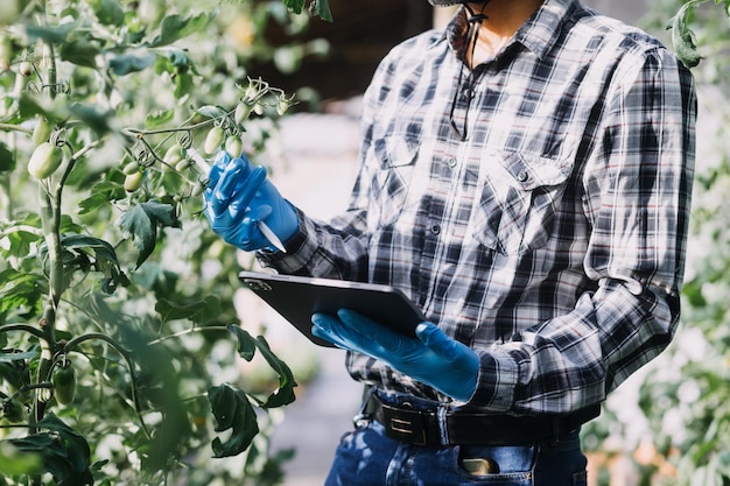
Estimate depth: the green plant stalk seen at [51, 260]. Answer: 1.62m
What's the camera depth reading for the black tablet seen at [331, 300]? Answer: 1.72m
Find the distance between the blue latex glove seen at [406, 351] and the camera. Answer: 1.72m
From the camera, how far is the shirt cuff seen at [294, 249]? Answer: 1.93m
